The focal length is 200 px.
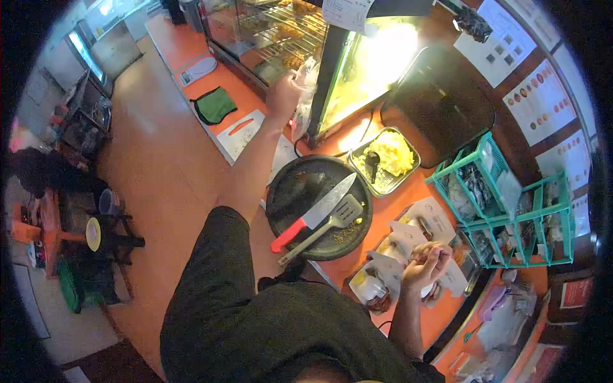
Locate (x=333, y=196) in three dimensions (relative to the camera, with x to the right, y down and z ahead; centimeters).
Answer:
(9.4, 0.2, 62.4)

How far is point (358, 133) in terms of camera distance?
0.82 metres

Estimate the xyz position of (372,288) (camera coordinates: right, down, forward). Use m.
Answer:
(0.228, 0.311, 0.579)

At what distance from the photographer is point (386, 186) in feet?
2.32

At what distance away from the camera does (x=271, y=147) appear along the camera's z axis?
1.275 ft

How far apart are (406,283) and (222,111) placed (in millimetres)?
855

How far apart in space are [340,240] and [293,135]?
0.36 m

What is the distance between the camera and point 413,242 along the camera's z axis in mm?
549

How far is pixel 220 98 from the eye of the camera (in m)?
0.73

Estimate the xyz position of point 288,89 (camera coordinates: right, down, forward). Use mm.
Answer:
(-33, -227, 373)

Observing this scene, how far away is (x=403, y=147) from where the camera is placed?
0.74m

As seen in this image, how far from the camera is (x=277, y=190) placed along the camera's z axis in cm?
60.5

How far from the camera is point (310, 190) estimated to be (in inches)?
23.80

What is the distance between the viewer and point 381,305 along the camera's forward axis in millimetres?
569
